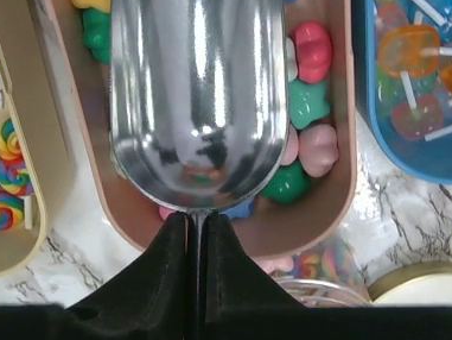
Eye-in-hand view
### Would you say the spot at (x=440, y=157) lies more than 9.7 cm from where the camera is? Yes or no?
Yes

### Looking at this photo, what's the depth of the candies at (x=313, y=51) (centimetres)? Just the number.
17.9

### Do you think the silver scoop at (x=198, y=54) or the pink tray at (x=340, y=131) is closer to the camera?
silver scoop

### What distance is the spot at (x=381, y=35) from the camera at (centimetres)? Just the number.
18.1

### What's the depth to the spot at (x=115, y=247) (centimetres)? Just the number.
24.9

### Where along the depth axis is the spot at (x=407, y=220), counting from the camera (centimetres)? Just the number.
23.8

